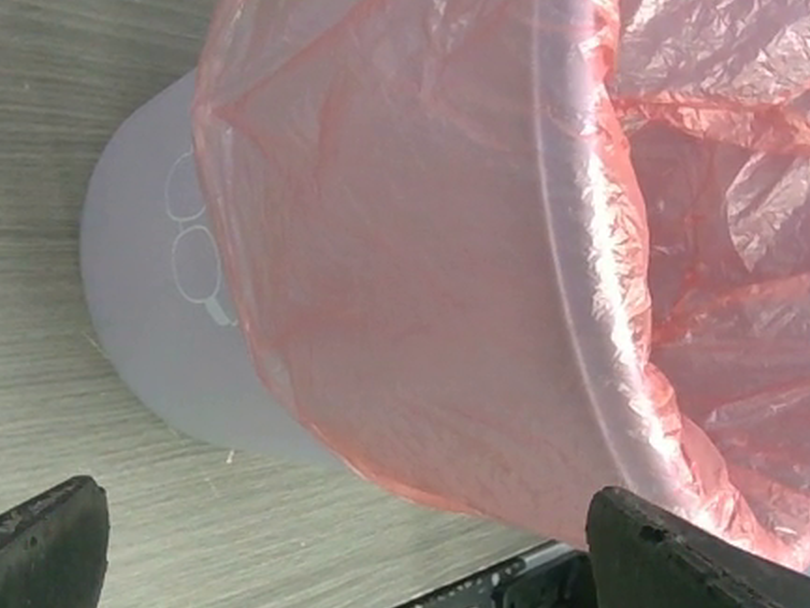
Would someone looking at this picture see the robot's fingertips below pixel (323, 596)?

No.

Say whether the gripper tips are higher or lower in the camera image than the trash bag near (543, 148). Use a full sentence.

The gripper tips are lower in the camera image.

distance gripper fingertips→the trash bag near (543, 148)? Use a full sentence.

Distance from the claw tips to the trash bag is estimated at 7.8 cm.

